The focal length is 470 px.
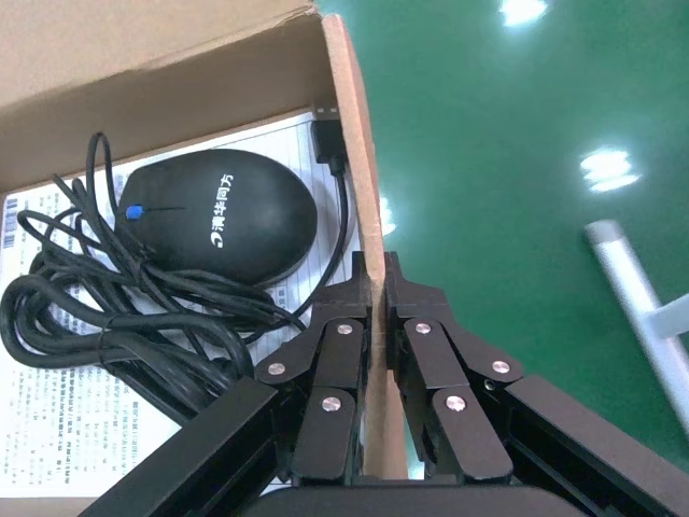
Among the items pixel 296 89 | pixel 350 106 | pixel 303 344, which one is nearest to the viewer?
pixel 303 344

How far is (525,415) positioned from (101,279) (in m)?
0.19

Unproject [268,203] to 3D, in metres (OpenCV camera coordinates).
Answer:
(-0.032, -0.023, 0.197)

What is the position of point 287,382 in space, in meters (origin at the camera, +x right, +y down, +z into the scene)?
(-0.012, 0.026, 0.097)

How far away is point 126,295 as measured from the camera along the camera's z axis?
21.7 centimetres

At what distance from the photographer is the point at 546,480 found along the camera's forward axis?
8.8 cm

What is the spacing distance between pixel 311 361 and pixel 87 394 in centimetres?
17.5

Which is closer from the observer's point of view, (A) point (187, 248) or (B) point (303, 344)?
(B) point (303, 344)

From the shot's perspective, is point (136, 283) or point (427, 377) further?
point (136, 283)

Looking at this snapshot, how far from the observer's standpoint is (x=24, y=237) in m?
0.27

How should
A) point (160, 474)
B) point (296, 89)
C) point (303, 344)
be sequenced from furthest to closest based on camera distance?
1. point (296, 89)
2. point (303, 344)
3. point (160, 474)

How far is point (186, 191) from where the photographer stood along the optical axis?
0.665 feet

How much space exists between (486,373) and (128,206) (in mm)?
177

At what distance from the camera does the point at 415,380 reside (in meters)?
0.10

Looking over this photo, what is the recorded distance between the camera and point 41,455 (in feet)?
0.75

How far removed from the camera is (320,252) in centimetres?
21.1

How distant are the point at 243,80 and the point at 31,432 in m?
0.20

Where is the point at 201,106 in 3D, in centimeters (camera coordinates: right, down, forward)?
(-6.9, -7.3, 22.7)

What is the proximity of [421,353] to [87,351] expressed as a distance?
16.4 cm

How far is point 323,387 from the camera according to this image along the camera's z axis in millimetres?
93

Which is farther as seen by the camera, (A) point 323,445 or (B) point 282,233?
(B) point 282,233

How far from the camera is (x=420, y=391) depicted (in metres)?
0.10

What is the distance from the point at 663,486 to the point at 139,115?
241 millimetres
